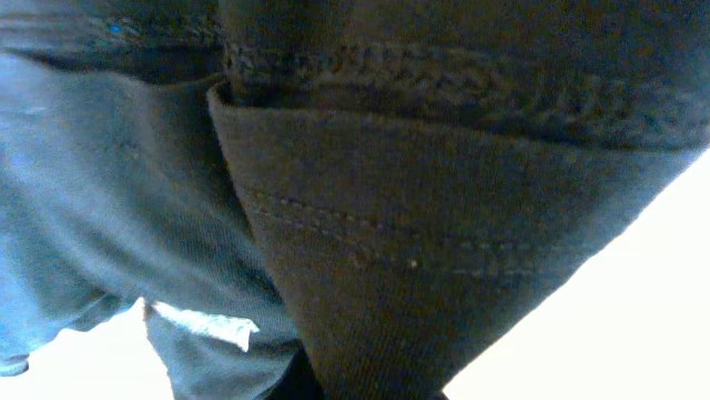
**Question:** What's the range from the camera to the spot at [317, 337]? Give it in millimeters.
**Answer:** Looks like 67 millimetres.

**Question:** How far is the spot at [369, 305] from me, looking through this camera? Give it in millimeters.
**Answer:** 63 millimetres from the camera.

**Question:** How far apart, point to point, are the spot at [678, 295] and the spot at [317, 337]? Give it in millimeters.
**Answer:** My estimate is 112 millimetres.

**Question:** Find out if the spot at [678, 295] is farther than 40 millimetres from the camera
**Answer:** yes

